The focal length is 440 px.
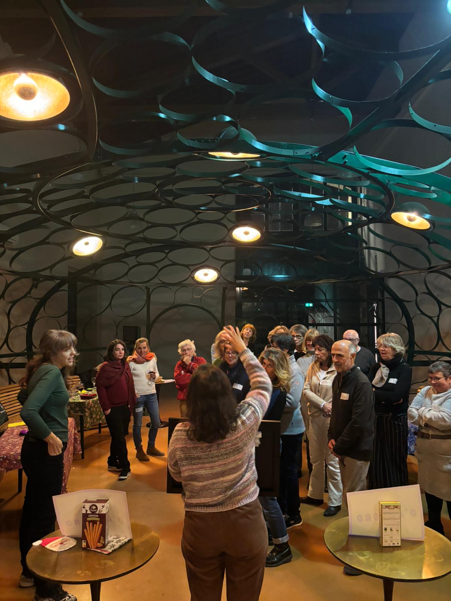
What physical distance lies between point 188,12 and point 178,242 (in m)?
4.89

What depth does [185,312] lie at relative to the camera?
1105 centimetres

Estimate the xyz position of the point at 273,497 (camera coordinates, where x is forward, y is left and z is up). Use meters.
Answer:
(3.13, -0.34, -1.41)

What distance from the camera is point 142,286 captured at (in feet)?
31.9

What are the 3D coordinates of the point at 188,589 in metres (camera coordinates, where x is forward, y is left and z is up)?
(3.07, 0.26, -2.03)

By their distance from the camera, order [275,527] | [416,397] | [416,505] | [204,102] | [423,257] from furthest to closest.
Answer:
[204,102]
[423,257]
[416,397]
[275,527]
[416,505]

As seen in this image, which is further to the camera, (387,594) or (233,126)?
(233,126)

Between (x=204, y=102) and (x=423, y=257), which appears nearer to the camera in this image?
(x=423, y=257)

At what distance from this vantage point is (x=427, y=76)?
2.44m

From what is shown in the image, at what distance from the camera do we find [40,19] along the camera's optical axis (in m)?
5.95

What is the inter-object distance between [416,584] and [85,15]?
733 cm

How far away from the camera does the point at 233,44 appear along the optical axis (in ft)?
22.4

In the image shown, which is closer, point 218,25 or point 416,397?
point 218,25

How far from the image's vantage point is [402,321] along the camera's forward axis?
299 inches

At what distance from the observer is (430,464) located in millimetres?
3500

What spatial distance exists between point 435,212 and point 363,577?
465 cm

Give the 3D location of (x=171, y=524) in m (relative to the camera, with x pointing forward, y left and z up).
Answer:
(3.99, 0.49, -2.04)

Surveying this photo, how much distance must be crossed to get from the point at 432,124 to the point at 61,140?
292 inches

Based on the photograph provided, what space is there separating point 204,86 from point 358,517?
786cm

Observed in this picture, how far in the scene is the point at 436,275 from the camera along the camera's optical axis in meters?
6.28

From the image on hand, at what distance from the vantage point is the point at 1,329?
23.1 ft

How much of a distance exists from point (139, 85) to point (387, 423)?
7084 mm

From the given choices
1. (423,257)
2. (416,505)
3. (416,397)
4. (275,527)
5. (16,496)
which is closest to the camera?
(416,505)
